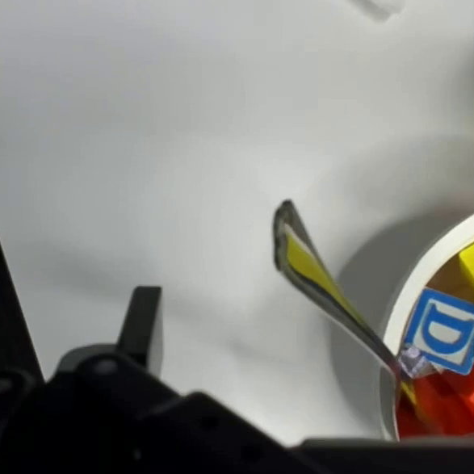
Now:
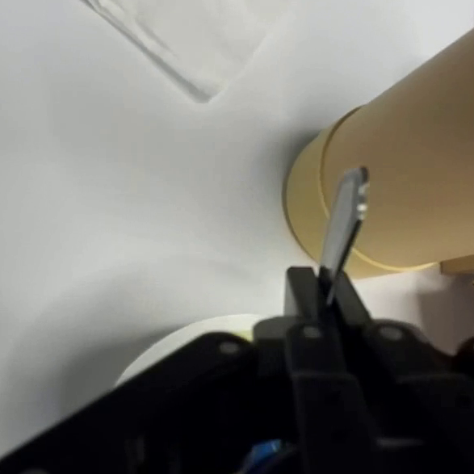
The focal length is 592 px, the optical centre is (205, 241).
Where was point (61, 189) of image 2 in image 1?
[235, 143]
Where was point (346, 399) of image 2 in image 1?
on the gripper
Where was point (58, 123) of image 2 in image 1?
[225, 66]
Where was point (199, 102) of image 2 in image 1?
[380, 20]
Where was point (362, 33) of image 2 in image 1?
out of view
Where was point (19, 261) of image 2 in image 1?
[199, 226]
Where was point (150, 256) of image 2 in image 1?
[335, 209]
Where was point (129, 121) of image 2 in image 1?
[302, 55]
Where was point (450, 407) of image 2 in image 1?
on the gripper
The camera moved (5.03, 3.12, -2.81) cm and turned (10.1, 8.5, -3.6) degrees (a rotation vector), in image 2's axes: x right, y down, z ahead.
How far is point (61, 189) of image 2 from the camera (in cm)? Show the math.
Same point in image 1: (235, 143)
Lens distortion: small
Corrected for the turn = (235, 143) rotated by (-10.1, -8.5, 3.6) degrees = (150, 248)
Disparity in x = 150 − 61 = 89 px
Pixels from centre = 150 − 205 = -55 px
Depth = (focal length × move right − pixels from centre × move ahead) ÷ disparity = (592 × 5.03 − (-55) × (-2.81)) ÷ 89 = (2977.76 − 154.55) ÷ 89 = 2823.21 ÷ 89 = 31.7 cm
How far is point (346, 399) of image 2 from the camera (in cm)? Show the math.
Same point in image 1: it moves with the camera, so can't triangulate
Depth by eye ≈ 9.7 cm
